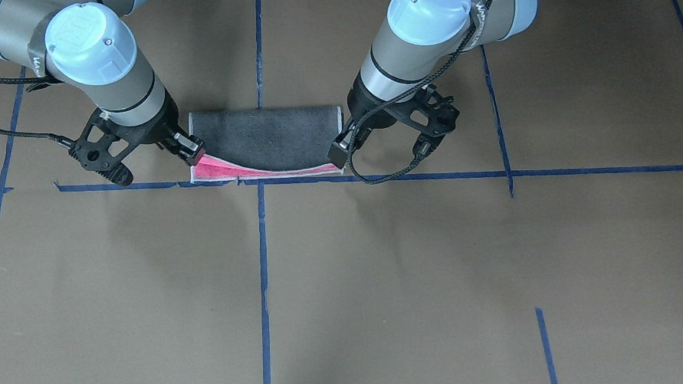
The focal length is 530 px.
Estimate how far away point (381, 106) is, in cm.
64.3
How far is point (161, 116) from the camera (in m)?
0.649
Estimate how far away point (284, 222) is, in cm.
81.0
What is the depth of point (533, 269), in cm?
79.3
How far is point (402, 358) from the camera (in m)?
0.739
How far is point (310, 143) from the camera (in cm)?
85.4
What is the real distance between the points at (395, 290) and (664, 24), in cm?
72.1
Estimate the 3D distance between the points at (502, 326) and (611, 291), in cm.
18.0
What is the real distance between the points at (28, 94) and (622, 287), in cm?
98.0
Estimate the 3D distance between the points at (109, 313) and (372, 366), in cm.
37.6
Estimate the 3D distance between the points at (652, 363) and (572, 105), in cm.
40.8
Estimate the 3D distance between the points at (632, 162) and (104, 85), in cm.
83.2
